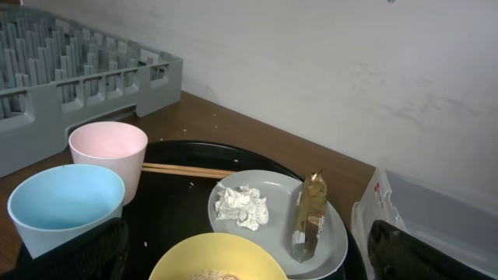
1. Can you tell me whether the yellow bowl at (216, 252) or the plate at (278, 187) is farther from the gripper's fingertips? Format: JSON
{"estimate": "plate"}
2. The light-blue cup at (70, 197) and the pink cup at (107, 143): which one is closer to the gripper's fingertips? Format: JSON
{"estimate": "light-blue cup"}
